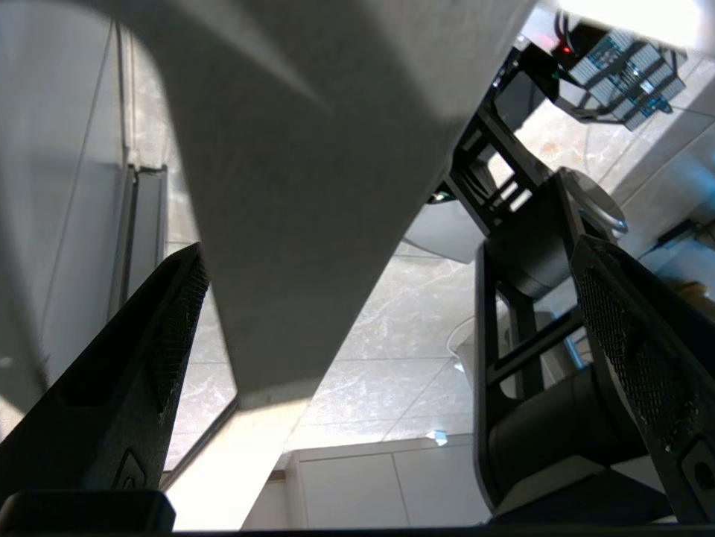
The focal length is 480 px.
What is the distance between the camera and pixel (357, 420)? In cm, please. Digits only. 224.2
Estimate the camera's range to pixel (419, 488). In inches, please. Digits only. 93.7
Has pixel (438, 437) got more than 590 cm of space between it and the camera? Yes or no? No
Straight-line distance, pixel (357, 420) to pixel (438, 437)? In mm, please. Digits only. 574
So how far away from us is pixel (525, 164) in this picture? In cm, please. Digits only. 70.1
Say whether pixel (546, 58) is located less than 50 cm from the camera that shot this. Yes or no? No
